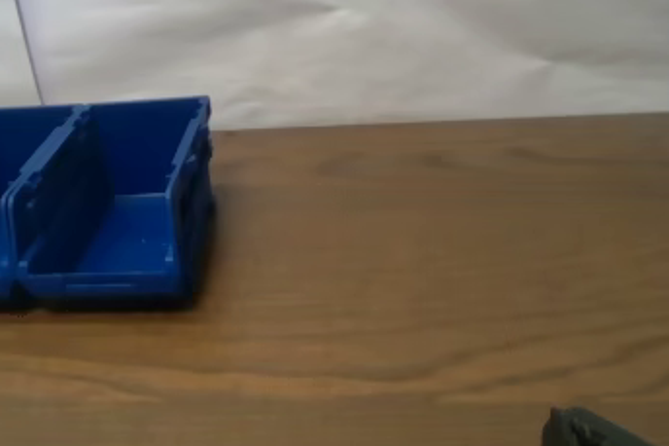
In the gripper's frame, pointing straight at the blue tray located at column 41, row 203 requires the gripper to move down.
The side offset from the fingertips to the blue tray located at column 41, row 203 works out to 136 mm to the left.
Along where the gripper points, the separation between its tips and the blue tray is 276 mm.
